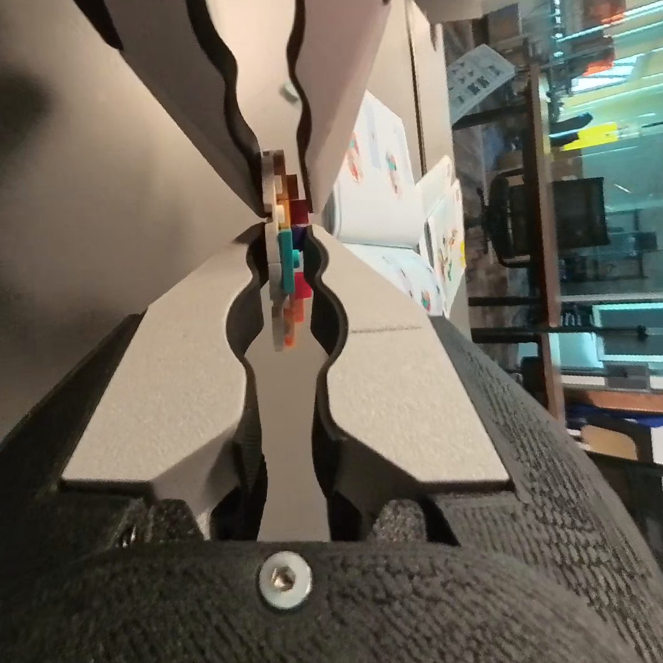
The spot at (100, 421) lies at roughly 7.3 cm from the camera.
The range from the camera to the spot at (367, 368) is 8.6 cm.
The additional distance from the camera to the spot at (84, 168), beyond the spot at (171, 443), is 6.3 cm.
